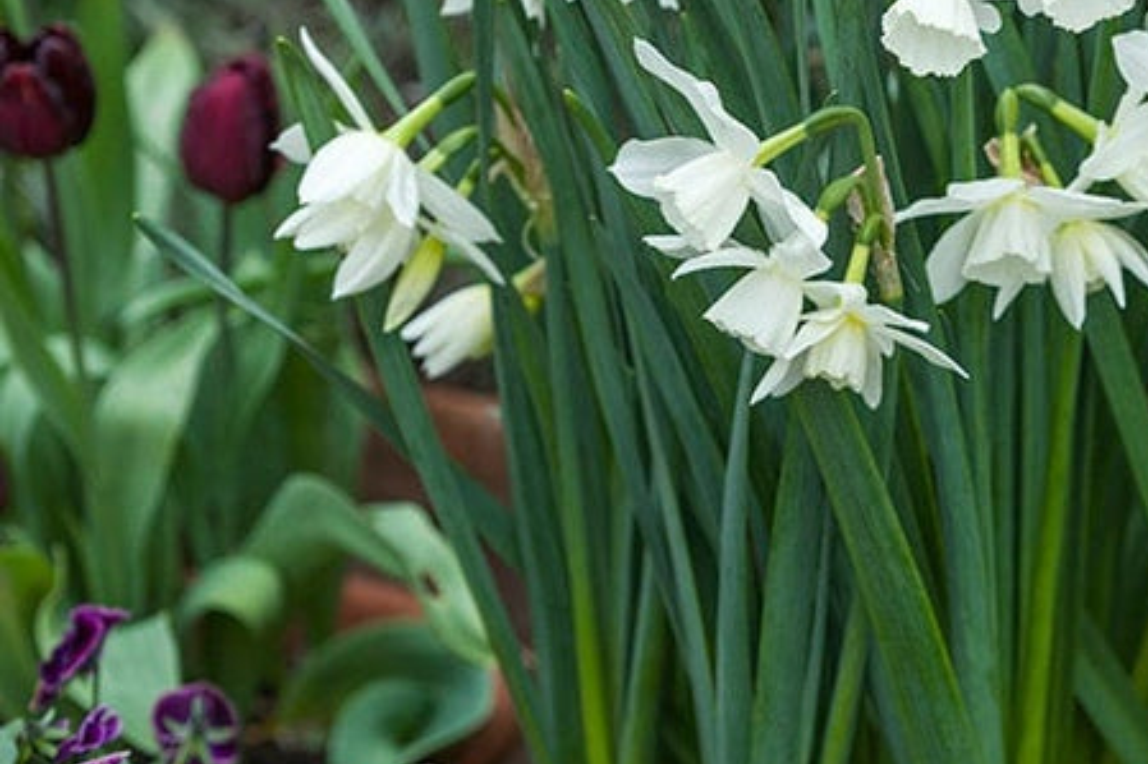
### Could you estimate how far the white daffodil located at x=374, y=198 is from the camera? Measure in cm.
106.7 centimetres

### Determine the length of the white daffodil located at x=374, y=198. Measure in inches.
2.6 inches

